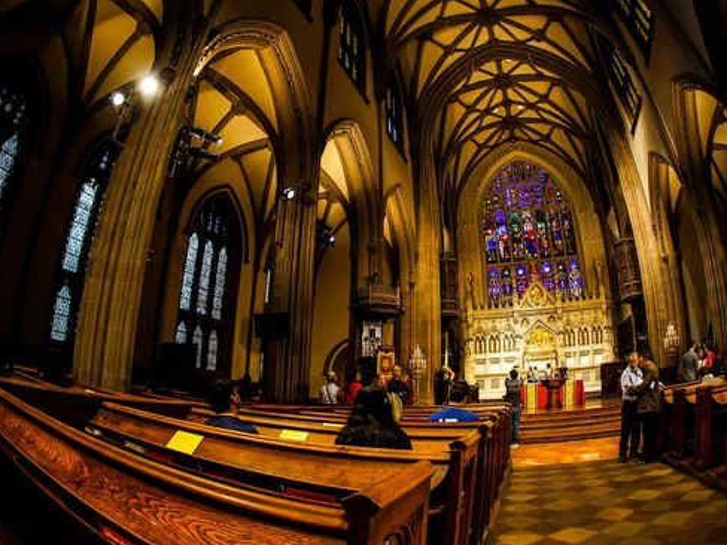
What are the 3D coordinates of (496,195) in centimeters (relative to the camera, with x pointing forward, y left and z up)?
(2687, -804, 466)

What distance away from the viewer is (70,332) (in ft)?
39.9

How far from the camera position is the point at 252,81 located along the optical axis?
11769 mm

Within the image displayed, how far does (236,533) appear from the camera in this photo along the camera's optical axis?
94 cm

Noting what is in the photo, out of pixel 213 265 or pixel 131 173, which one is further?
pixel 213 265

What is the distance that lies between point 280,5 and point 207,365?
12.3 meters

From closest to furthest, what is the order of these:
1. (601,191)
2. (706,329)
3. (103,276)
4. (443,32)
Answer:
1. (103,276)
2. (706,329)
3. (443,32)
4. (601,191)

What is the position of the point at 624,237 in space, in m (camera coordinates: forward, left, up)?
(18.51, -10.72, 1.44)

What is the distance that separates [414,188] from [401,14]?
6.48 m

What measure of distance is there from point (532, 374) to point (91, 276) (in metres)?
17.4

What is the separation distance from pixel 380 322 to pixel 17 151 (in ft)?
36.3

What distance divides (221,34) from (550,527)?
29.8ft

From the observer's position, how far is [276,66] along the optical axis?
1036 centimetres

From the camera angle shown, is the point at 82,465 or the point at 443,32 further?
the point at 443,32

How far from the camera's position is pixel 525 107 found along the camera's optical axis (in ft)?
75.8

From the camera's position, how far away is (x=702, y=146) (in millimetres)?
11719

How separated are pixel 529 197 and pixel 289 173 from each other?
19.5 m

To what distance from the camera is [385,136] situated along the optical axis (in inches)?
616

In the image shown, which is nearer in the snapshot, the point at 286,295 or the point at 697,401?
the point at 697,401

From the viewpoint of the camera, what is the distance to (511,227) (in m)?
26.1

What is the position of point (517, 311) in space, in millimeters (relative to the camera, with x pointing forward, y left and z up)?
(23684, -8176, -2104)

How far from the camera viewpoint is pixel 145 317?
13747 millimetres

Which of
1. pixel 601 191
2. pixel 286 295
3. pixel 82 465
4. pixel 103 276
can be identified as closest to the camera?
pixel 82 465
